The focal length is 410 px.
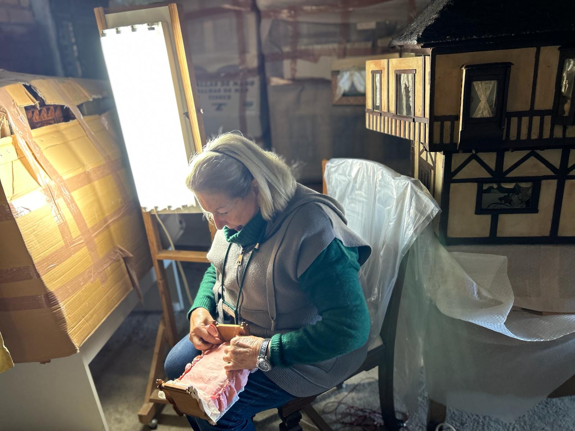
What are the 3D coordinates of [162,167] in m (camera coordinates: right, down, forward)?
(-0.42, -0.16, 1.40)

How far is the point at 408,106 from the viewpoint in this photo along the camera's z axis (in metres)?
1.17

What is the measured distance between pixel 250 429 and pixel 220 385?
256 mm

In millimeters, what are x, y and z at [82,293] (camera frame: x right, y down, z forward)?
(-668, 253, 1339)

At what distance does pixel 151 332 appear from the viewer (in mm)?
2100

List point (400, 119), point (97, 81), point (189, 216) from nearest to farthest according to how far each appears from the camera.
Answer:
point (400, 119), point (97, 81), point (189, 216)

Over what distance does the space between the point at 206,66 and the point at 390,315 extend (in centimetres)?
149

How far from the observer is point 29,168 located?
1231mm

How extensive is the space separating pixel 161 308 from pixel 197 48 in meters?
1.37

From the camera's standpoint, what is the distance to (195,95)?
131 centimetres

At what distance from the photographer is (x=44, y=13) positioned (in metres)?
1.87

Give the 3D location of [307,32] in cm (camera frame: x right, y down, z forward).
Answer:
(9, -84, 188)

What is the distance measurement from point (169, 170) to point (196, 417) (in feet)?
2.55

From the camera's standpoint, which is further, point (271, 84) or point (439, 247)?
point (271, 84)

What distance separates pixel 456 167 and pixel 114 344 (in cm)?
177

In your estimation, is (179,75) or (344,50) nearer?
(179,75)

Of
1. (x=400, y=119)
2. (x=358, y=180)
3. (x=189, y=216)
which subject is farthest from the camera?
(x=189, y=216)

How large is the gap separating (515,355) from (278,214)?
0.83 meters

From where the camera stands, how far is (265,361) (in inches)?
39.9

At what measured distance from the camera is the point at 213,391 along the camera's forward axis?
1.00m

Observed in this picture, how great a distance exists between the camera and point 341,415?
1.54 metres

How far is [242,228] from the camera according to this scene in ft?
3.65

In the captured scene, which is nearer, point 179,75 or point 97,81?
point 179,75
